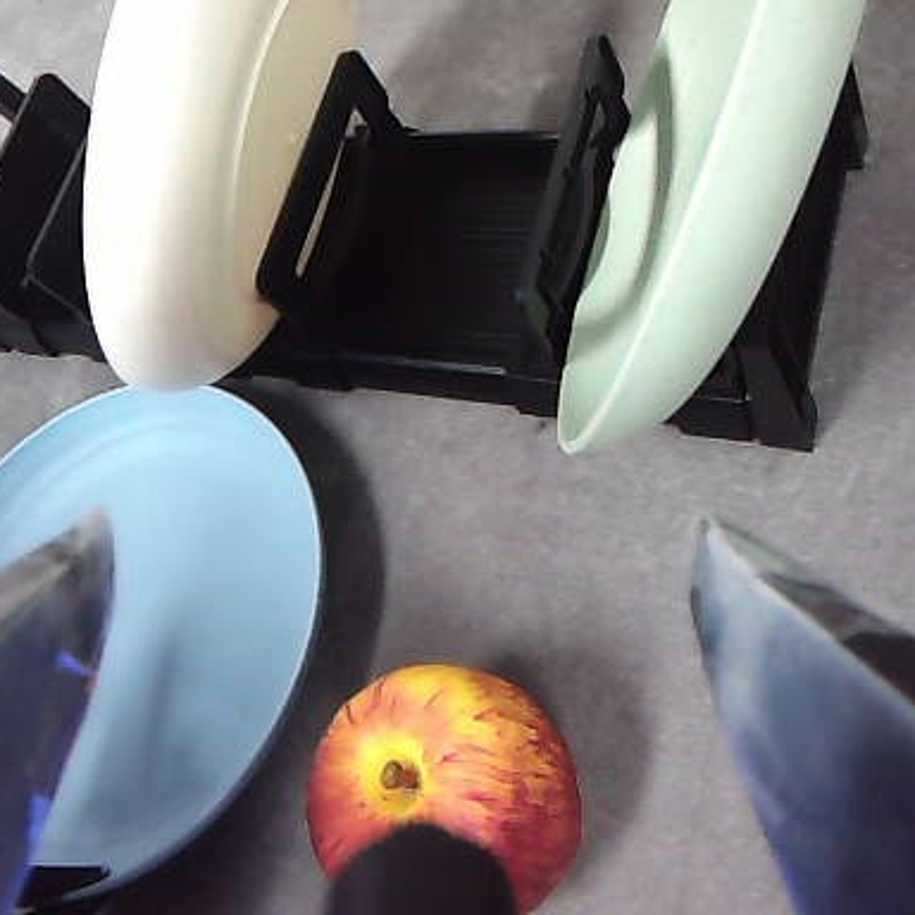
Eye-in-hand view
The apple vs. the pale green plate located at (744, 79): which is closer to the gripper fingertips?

The pale green plate.

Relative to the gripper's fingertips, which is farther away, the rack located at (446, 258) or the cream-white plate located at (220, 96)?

The rack.

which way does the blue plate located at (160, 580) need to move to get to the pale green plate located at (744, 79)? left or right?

Right.

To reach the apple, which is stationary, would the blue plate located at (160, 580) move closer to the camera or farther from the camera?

Closer.

